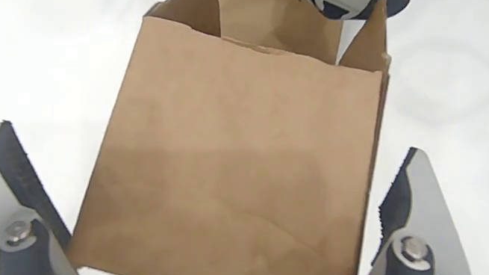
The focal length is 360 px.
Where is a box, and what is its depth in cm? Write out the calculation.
Position in the image: (230, 187)
Endpoints: (119, 92), (374, 155)
Span in pixels = √((374 - 119)² + (155 - 92)²) = 263 px
Actual span ≈ 7.9 cm
Distance from the camera = focal length · actual span / span in pixels = 360 · 7.9 / 263 = 10.8 cm
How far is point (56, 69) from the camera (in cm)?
19.7
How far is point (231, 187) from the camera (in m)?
0.098
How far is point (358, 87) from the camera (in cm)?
11.2
